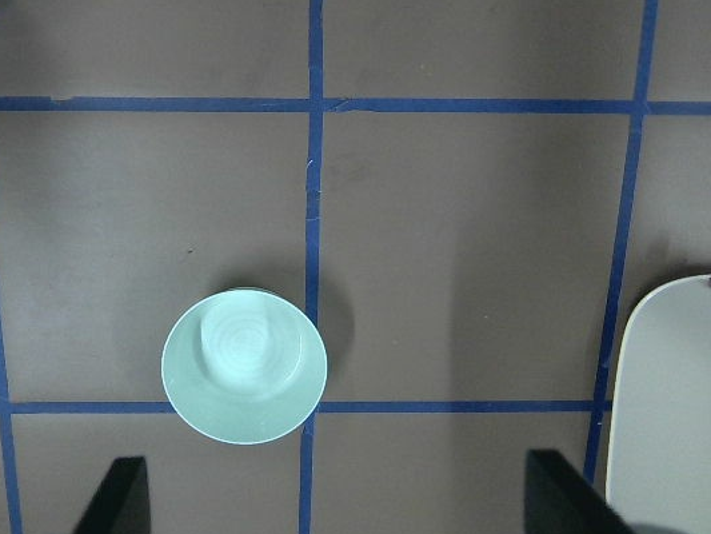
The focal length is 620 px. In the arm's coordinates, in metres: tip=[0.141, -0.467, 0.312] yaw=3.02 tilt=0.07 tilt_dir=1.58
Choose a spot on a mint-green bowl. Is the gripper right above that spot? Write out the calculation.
Mint-green bowl: pixel (244, 355)
Spot straight below the gripper: (300, 253)
Offset right in the image ≈ -0.045 m
Offset up in the image ≈ -0.081 m
Image right, in the arm's axes = (cos(yaw), sin(yaw)) = (cos(3.02), sin(3.02)) = (-0.993, 0.121)
Image up, in the arm's axes = (-sin(yaw), cos(yaw)) = (-0.121, -0.993)
Move = offset right × image right + offset up × image up = -0.045 × (-0.993, 0.121) + (-0.081) × (-0.121, -0.993) = (0.054, 0.075) m
New position = tip + move = (0.141, -0.467) + (0.054, 0.075) = (0.195, -0.392) m
Length of the move = √(0.054² + 0.075²) = 0.092 m
Lined up (within 0.02 m)? 0.092 ≥ 0.02, so no
